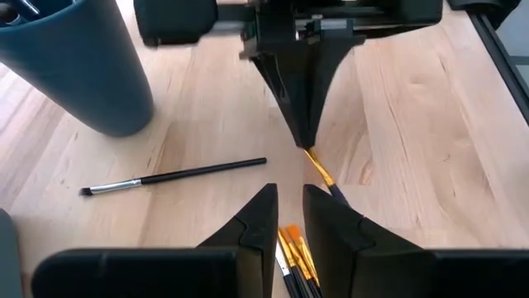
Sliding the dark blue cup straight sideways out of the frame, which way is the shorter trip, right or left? Left.
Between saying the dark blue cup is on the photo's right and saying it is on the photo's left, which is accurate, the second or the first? The second.
